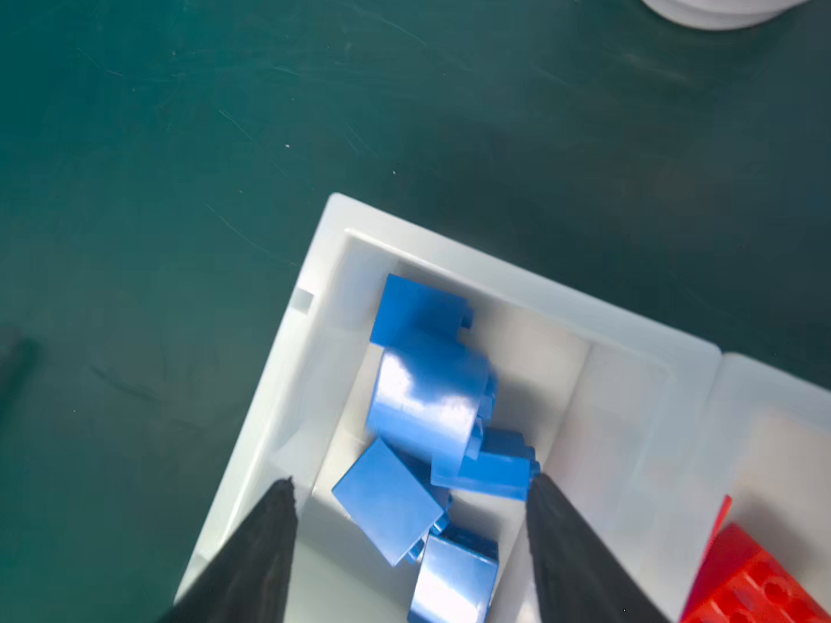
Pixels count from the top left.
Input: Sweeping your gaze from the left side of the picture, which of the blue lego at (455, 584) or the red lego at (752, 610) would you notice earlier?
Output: the blue lego
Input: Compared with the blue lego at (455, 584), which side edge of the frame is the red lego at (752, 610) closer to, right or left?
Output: right
